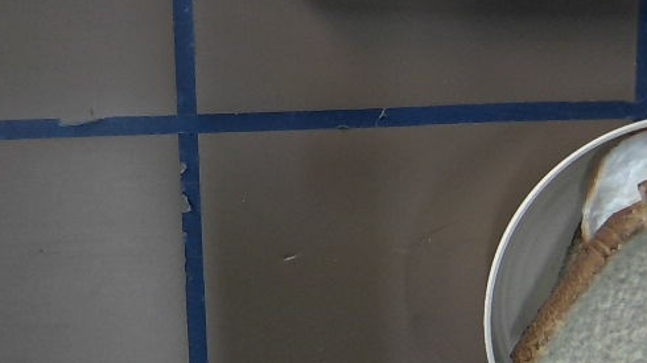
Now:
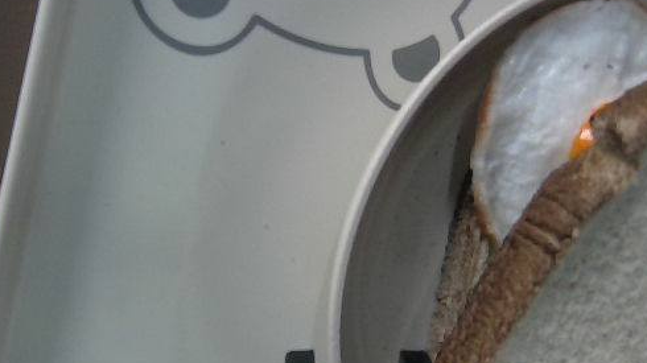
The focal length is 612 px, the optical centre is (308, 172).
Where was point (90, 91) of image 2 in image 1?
out of view
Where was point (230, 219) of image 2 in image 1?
out of view
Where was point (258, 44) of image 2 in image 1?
out of view
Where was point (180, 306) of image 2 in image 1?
out of view
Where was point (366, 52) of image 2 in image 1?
out of view
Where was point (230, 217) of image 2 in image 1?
out of view
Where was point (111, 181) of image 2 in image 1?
out of view
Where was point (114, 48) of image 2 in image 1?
out of view
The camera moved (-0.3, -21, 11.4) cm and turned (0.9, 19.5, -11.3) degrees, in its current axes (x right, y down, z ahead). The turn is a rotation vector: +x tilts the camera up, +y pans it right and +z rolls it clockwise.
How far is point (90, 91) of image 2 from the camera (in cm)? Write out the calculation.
In image 1: out of view, so can't triangulate
Depth ≈ 16.1 cm
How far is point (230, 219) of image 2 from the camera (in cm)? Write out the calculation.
In image 1: out of view, so can't triangulate
Depth ≈ 18.0 cm
